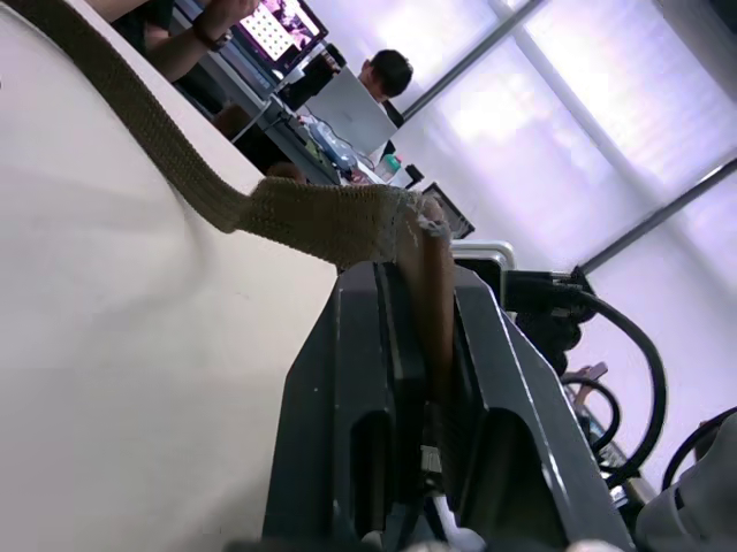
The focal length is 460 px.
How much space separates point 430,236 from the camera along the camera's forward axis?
0.066 meters

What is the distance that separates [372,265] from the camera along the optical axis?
0.078m

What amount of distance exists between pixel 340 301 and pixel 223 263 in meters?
0.214

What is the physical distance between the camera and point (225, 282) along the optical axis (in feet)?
0.835

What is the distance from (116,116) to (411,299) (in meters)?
0.281

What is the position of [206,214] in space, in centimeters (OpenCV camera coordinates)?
(-8.0, -3.0, 22.6)

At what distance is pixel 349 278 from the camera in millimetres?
74

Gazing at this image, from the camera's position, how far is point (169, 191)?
270 mm

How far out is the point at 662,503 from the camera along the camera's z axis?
0.922 ft

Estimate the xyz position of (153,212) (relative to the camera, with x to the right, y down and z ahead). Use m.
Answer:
(-0.116, -0.034, 0.244)

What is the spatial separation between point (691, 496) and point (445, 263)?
303 mm

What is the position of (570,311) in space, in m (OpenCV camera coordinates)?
(0.093, 0.017, 0.206)

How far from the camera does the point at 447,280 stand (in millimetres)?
66

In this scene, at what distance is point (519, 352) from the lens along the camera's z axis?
0.211 feet

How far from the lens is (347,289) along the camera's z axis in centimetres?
7.2
